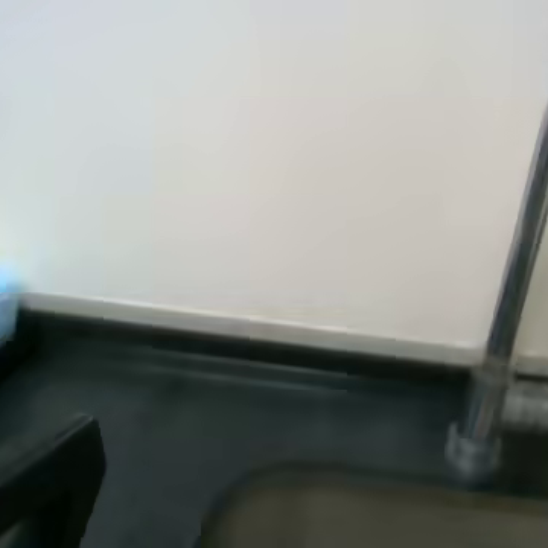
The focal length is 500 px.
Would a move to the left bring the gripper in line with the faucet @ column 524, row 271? Nope.
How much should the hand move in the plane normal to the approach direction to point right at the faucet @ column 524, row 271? 14.0 cm right and 11.3 cm down.
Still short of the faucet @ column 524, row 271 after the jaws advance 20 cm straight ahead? Yep.
